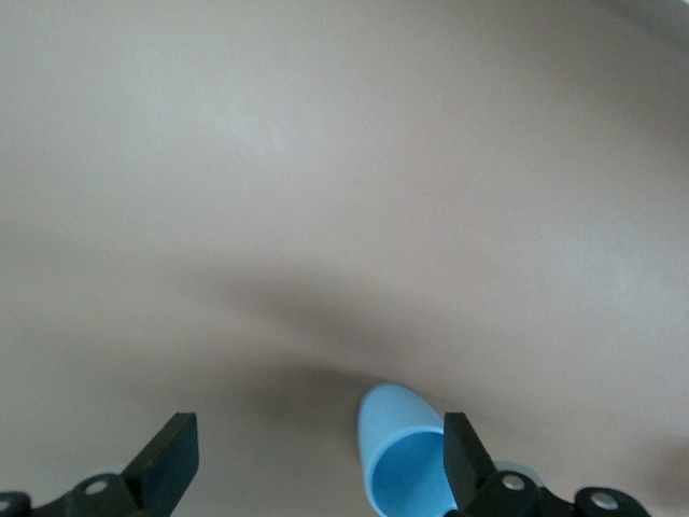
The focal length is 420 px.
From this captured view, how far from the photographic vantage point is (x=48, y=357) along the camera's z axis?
345 mm

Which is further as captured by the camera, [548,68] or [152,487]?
[548,68]

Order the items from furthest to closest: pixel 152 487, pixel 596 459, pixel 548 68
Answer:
pixel 596 459, pixel 548 68, pixel 152 487

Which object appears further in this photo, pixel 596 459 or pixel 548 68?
pixel 596 459

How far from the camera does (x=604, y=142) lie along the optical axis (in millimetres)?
370

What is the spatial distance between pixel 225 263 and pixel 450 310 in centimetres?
20.5

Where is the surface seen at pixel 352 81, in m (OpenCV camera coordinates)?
(0.004, -0.149, 0.340)

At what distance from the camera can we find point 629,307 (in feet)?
1.322

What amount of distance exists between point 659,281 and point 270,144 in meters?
0.389

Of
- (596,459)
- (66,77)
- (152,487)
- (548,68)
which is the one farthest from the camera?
(596,459)

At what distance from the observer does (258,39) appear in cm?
32.5

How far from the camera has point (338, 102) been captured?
34.1 centimetres

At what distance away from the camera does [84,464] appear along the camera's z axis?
36.5 centimetres

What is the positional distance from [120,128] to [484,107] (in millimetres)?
298

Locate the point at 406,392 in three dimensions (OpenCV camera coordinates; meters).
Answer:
(0.050, 0.111, 0.359)

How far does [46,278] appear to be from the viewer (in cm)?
33.4

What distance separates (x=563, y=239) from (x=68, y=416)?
46.6cm

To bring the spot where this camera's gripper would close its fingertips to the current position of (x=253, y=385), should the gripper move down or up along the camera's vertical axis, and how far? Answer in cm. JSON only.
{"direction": "down", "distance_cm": 4.7}

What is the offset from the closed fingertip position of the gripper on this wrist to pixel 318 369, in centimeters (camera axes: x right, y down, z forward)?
(-1.7, 3.4, 21.3)

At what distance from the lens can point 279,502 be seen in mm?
397

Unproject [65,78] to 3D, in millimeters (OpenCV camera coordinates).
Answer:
(-214, -140, 312)

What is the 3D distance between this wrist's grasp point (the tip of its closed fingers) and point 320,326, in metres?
0.207

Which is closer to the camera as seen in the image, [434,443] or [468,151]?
[434,443]

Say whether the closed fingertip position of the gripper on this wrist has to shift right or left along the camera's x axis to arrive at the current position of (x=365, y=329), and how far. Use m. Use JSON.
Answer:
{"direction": "right", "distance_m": 0.026}

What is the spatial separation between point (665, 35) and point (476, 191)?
0.209 metres

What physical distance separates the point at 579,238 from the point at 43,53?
18.39 inches

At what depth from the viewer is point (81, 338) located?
0.346 metres
